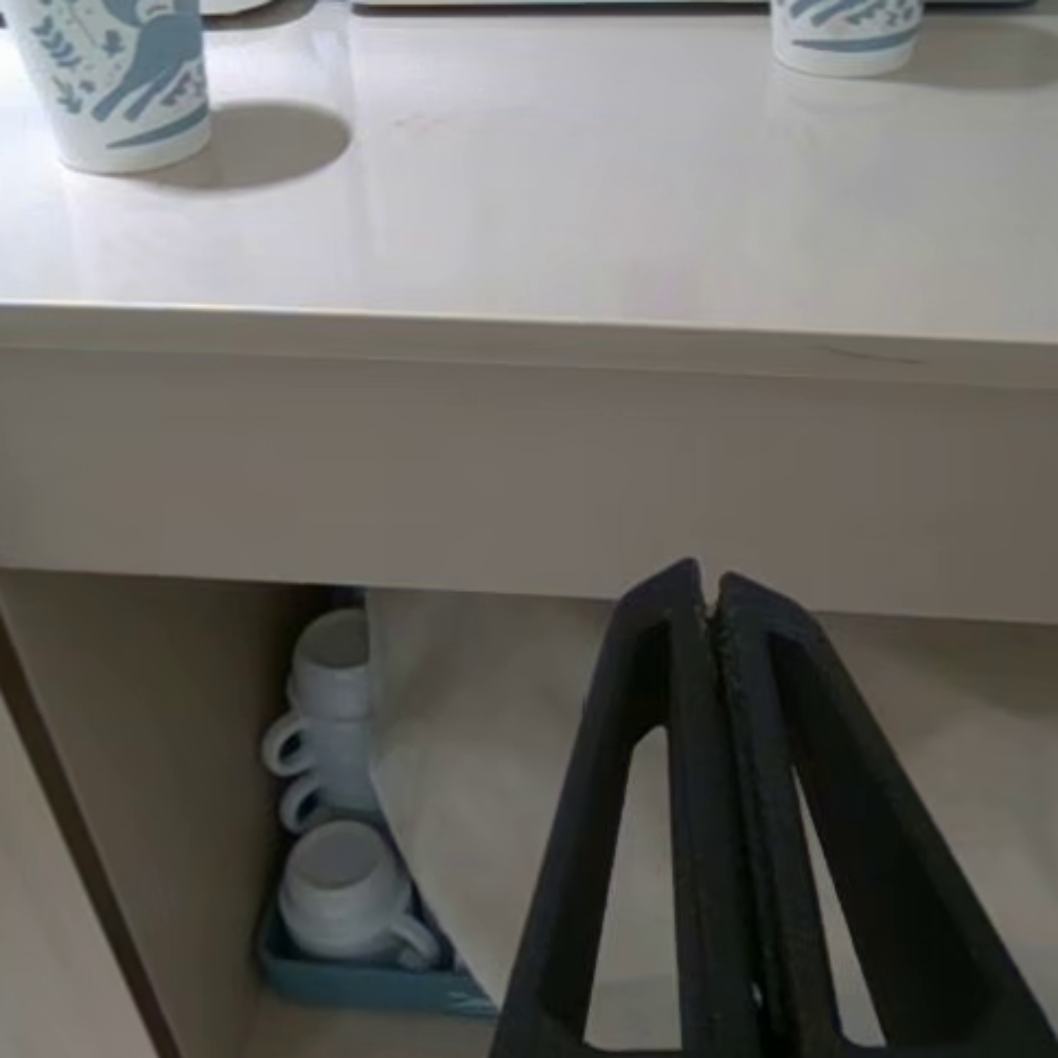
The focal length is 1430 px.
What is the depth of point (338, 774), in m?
0.802
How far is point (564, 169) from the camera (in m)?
0.470
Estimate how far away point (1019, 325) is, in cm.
39.5
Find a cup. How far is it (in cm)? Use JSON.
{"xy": [347, 883], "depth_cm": 77.7}
